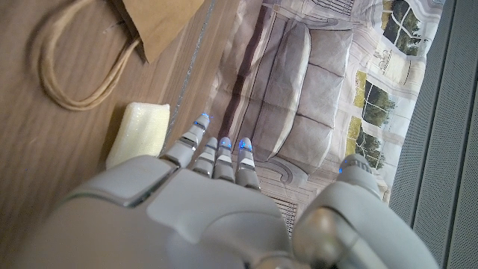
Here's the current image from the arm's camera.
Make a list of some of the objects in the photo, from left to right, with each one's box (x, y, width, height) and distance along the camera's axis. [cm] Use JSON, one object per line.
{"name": "pale yellow sponge", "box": [106, 102, 64, 67], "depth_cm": 19.4}
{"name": "brown paper bag", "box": [122, 0, 81, 63], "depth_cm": 16.8}
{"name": "printed fabric sheet", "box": [206, 0, 238, 190], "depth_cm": 59.2}

